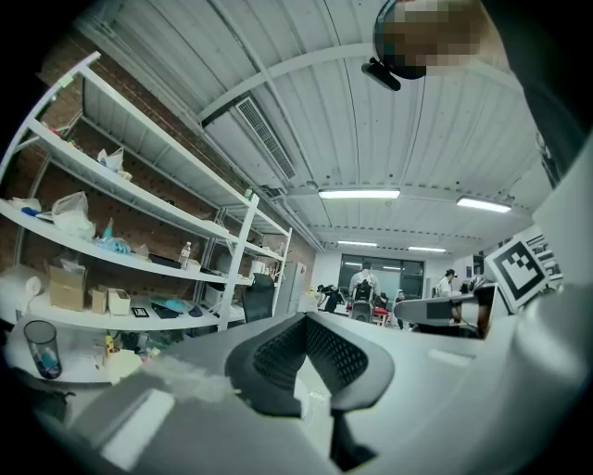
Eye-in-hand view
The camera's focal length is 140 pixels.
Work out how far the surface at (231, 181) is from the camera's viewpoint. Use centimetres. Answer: 189.0 centimetres
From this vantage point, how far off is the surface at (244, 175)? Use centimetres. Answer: 192.3 centimetres
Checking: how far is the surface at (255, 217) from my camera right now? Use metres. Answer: 1.845 metres
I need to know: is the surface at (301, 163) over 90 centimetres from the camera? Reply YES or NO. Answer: YES
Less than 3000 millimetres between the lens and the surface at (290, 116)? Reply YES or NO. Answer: YES
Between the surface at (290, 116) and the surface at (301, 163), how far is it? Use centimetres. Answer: 77.5 centimetres
